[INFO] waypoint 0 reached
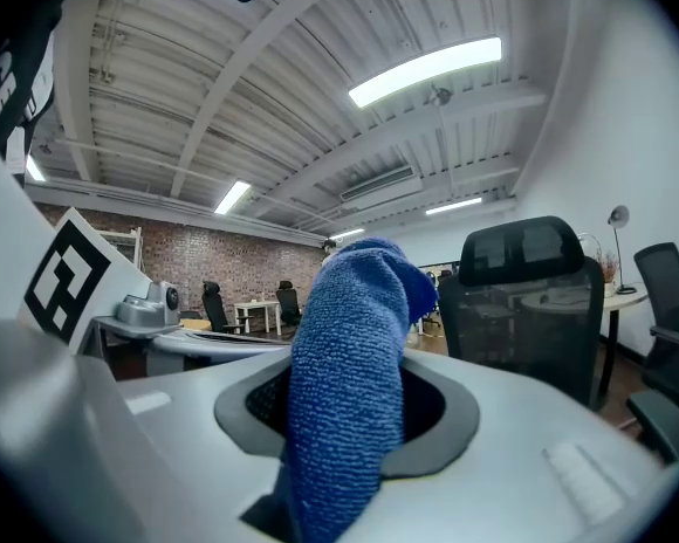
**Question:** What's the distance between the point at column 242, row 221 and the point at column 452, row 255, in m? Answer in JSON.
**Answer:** {"answer_m": 5.2}

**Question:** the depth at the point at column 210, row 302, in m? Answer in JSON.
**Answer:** {"answer_m": 1.8}

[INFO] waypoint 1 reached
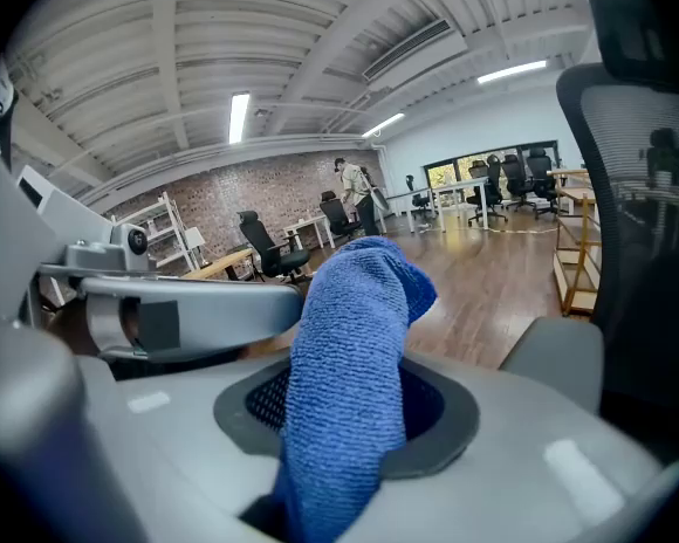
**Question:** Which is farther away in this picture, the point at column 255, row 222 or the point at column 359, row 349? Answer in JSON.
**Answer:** {"answer": "point at column 255, row 222"}

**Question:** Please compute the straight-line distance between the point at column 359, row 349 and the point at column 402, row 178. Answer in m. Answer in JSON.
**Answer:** {"answer_m": 5.7}

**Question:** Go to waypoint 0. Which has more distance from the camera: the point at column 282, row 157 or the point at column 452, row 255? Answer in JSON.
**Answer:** {"answer": "point at column 452, row 255"}

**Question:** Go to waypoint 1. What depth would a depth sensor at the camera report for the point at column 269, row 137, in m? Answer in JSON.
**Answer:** {"answer_m": 2.8}

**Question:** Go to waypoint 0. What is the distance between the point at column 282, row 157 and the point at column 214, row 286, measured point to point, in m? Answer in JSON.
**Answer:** {"answer_m": 2.1}

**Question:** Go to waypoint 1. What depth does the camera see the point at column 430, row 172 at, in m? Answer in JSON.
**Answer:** {"answer_m": 4.1}

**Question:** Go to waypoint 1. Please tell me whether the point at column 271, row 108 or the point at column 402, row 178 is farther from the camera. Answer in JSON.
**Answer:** {"answer": "point at column 402, row 178"}

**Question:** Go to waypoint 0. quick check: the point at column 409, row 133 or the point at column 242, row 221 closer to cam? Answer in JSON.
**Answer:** {"answer": "point at column 409, row 133"}

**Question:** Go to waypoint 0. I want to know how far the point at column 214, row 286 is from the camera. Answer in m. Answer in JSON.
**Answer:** {"answer_m": 2.0}

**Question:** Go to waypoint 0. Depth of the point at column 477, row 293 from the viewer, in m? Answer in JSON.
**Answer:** {"answer_m": 0.5}

